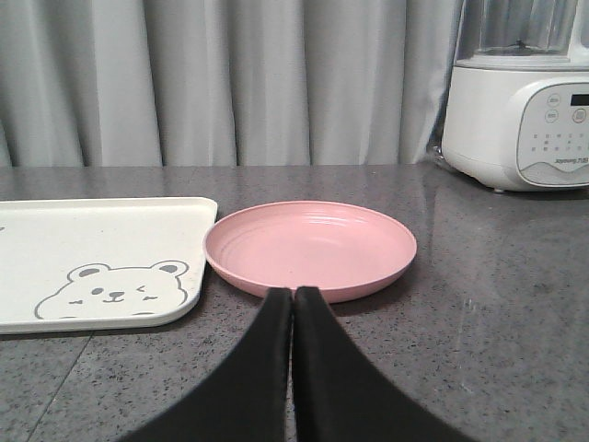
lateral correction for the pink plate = Right.
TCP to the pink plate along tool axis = 31.3 centimetres.
